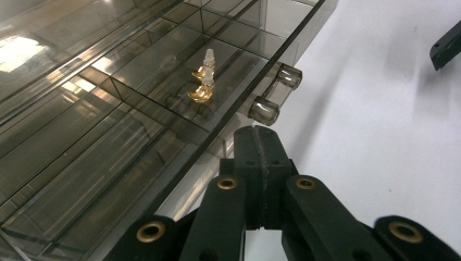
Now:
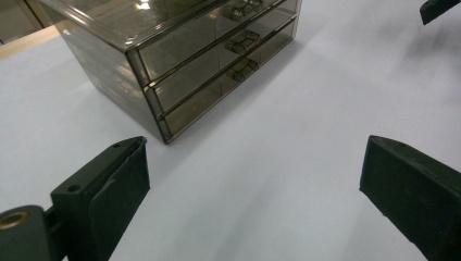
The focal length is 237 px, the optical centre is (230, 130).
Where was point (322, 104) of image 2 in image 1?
[307, 159]
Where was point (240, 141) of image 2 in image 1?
hidden
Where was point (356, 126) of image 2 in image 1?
[357, 192]
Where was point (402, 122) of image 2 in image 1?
[418, 176]
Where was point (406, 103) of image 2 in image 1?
[418, 144]
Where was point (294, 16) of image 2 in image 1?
[257, 31]
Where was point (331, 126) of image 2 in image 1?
hidden
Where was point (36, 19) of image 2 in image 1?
out of view
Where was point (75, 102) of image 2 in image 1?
out of view
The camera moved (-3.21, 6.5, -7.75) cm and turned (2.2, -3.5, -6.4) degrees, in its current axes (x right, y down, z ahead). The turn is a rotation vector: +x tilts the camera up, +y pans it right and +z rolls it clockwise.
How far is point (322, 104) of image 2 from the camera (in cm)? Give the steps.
Same point in image 1: (307, 159)
Lens distortion: small
With the camera's turn undone = (307, 159) rotated by (-2.2, 3.5, 6.4) degrees = (319, 178)
Disparity in y = 178 - 104 = 74 px
Pixels from centre = 178 - 130 = 48 px
Depth = (focal length * move down - pixels from centre * move ahead) / disparity = (237 * 6.5 - 48 * (-7.75)) / 74 = (1540.5 - (-372)) / 74 = 1912.5 / 74 = 25.8 cm
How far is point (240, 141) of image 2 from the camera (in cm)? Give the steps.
Same point in image 1: hidden, so can't triangulate
Depth ≈ 23.0 cm
